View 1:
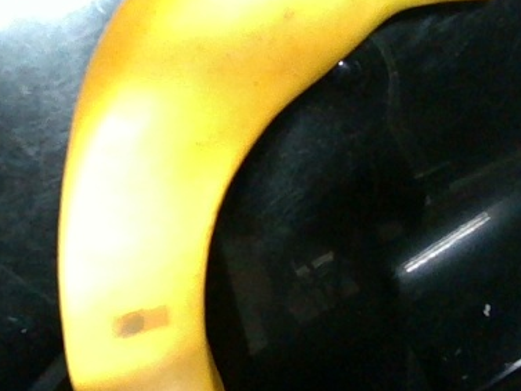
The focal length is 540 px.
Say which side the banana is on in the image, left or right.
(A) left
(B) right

A

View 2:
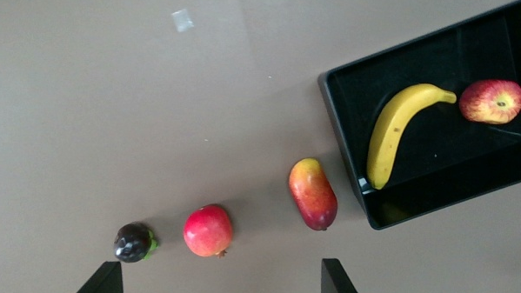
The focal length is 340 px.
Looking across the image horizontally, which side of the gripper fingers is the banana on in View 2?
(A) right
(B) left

A

